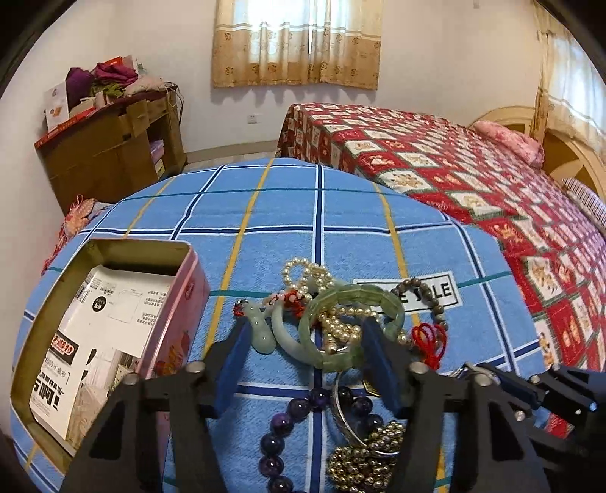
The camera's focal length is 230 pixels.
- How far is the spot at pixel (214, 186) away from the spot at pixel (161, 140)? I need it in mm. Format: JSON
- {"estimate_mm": 1532}
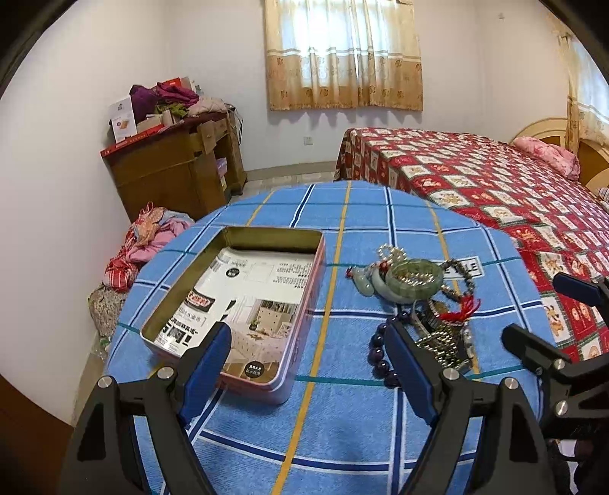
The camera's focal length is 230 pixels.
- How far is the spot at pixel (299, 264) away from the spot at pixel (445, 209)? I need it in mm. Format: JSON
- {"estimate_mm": 288}
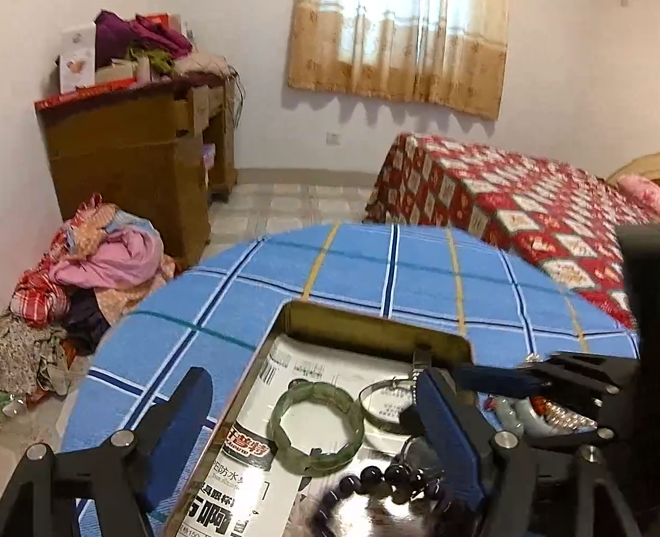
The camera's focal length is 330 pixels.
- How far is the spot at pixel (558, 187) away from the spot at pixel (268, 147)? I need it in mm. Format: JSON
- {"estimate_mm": 1777}
